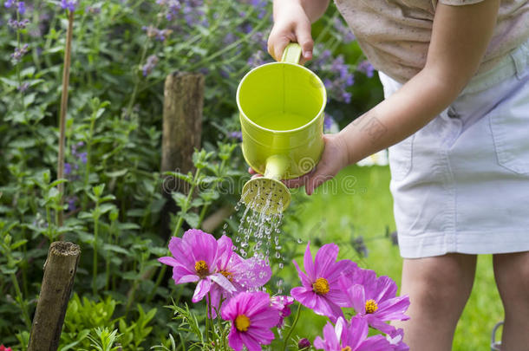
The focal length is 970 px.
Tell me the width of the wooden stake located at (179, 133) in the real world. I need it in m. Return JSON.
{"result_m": 0.06}
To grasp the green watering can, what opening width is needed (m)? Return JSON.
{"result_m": 0.10}
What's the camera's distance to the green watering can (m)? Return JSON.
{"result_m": 1.26}
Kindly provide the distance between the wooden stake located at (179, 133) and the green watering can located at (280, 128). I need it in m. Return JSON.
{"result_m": 0.36}
